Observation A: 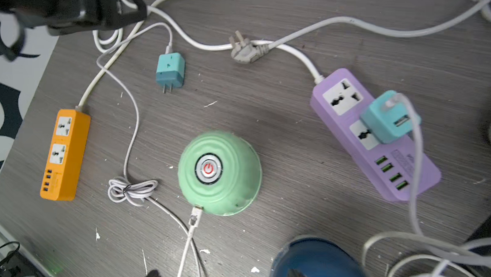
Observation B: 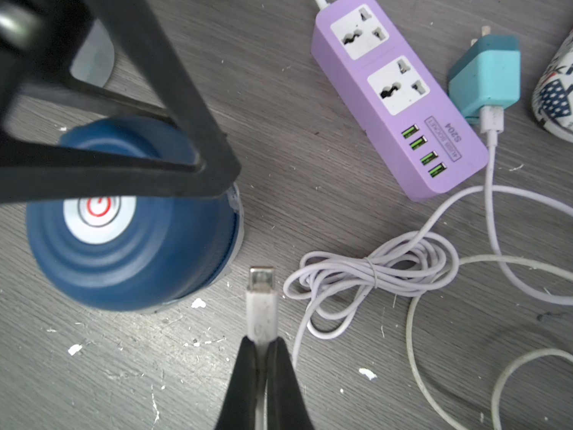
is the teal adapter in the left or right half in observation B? right
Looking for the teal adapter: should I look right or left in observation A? right
